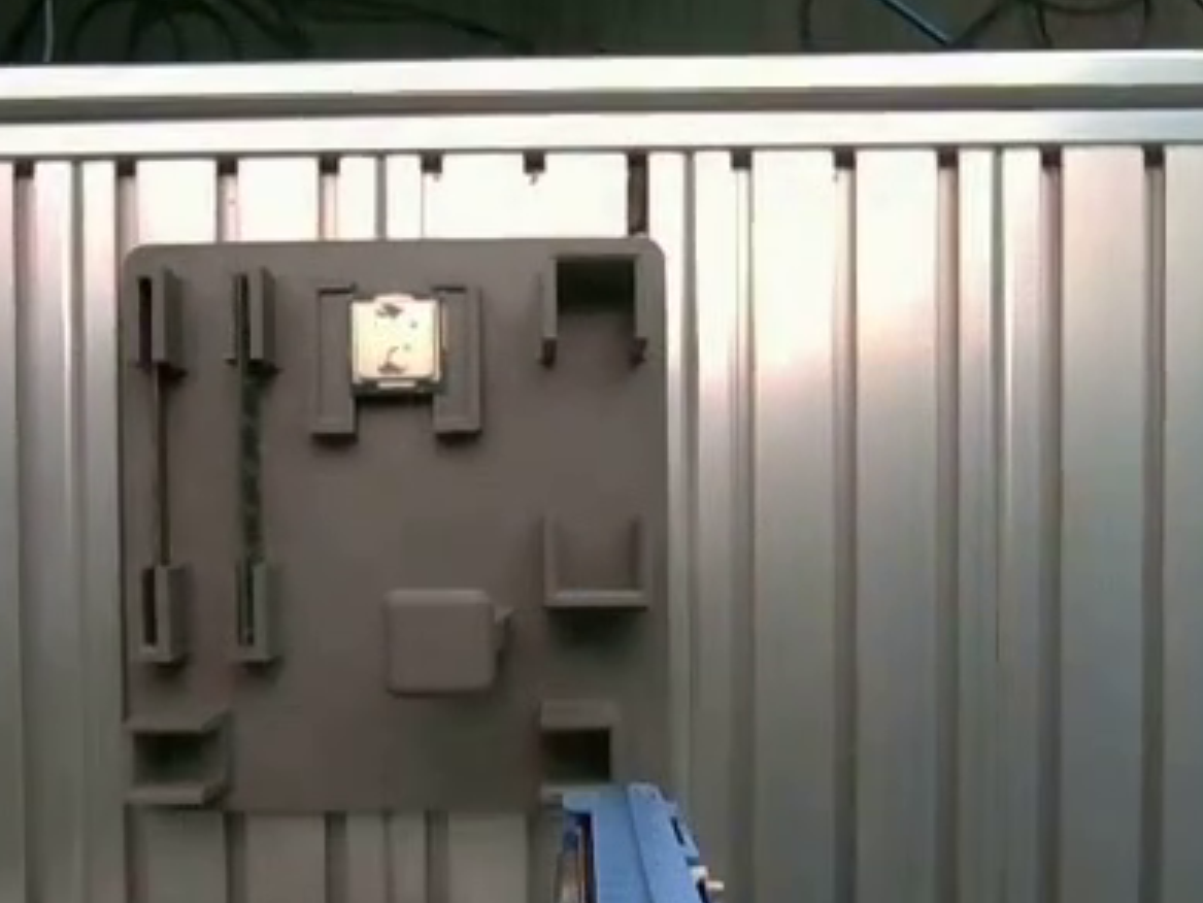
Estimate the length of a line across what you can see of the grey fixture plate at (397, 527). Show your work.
True span ≈ 21.7 cm
Edges: (390, 242), (398, 810)
Apparent span = √((398 - 390)² + (810 - 242)²) = 568 px
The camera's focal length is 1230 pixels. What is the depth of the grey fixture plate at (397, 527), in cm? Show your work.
Depth = focal length · true span / apparent span = 1230 · 21.7 / 568 = 47.0 cm
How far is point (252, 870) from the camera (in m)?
0.48
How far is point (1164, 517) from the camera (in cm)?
47.1
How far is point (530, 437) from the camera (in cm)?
46.5
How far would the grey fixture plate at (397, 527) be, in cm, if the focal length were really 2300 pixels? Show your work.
Depth = focal length · true span / apparent span = 2300 · 21.7 / 568 = 87.9 cm
